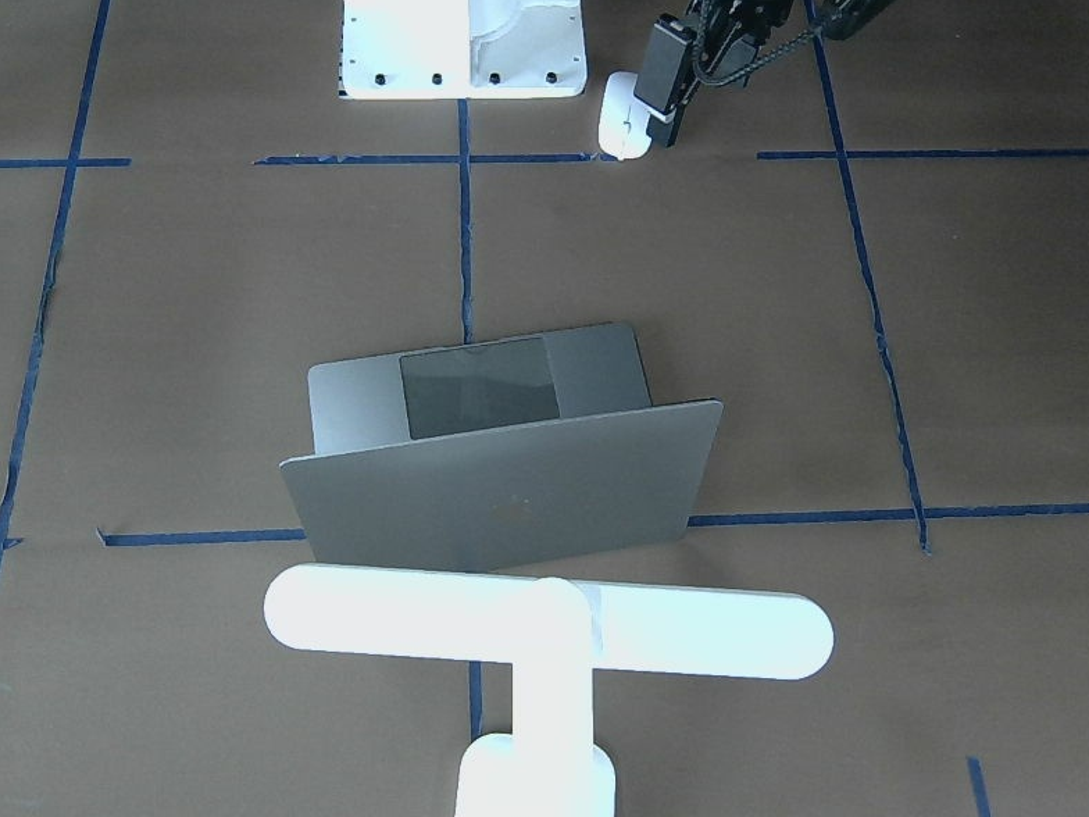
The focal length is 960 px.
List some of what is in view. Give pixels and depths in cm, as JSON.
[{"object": "grey laptop", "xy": [534, 450], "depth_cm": 66.5}, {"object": "white desk lamp", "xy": [534, 812], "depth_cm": 42.2}]
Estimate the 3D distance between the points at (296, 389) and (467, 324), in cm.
17.1
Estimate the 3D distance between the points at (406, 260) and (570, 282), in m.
0.16
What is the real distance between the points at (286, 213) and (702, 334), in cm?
43.1
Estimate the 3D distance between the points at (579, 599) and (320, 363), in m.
0.50
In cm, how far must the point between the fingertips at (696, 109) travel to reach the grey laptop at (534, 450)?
27.7
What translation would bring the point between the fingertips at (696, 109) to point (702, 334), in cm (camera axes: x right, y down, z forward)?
4.3, 14.6, 22.5
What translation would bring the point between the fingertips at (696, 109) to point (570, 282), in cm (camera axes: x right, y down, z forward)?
-8.4, 9.4, 24.3
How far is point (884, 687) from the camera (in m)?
0.79
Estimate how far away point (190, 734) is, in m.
0.76
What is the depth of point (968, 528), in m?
0.85
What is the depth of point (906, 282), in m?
0.96
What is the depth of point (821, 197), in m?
1.00
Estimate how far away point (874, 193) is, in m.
1.01
